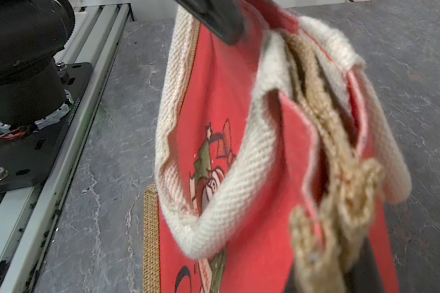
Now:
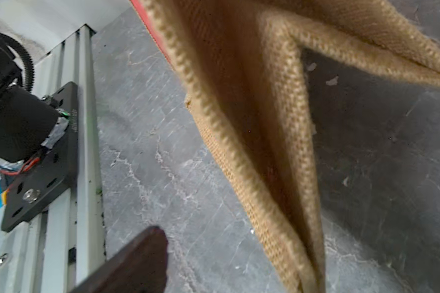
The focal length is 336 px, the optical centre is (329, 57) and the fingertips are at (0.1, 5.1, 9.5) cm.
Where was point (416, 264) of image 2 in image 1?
out of view
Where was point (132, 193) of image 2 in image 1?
[87, 242]
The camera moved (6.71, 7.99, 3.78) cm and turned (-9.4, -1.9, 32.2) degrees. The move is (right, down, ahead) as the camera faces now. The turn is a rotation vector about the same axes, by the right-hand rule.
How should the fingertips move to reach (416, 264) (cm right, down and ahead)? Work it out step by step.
Same point in image 1: out of view, so can't triangulate
Depth: about 16.4 cm
Right of the camera: about 4.2 cm
Down from the camera: about 9.5 cm
From the fingertips = (right, down, depth) - fingertips = (4.2, 9.5, 16.4) - (0.1, 5.1, 9.5) = (4.1, 4.4, 6.9) cm
Between the fingers? no
